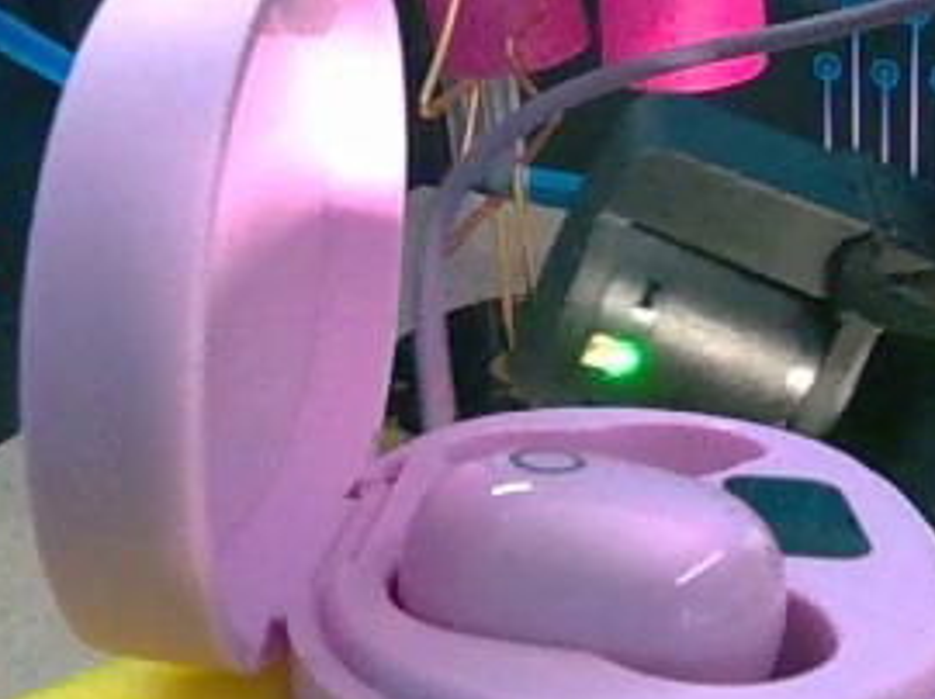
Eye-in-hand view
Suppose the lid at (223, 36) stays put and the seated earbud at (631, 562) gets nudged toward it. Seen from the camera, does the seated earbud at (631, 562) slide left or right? left
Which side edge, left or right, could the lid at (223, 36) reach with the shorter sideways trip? left
